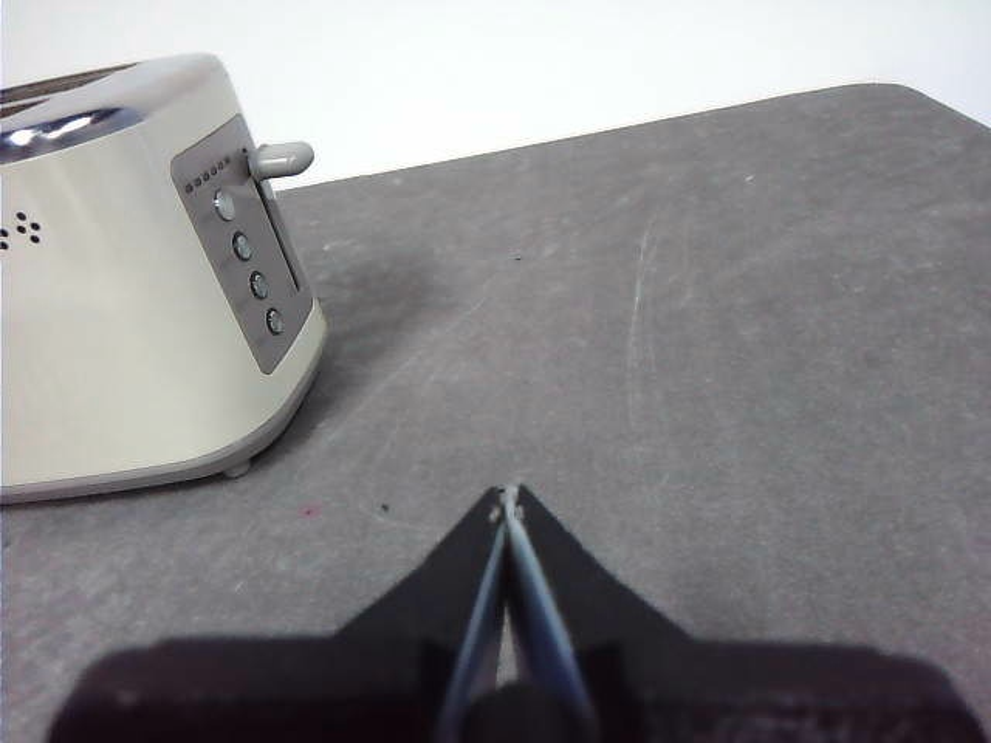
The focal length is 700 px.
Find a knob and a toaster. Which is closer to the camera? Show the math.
Knob: at (273, 161), depth ≈ 33.9 cm
Toaster: at (166, 325), depth ≈ 30.2 cm
Comparison: 30.2 < 33.9
Answer: toaster
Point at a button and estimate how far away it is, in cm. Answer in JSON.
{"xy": [222, 200], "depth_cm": 32.2}
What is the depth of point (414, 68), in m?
0.710
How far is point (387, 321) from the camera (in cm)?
46.9
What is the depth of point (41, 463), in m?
0.336
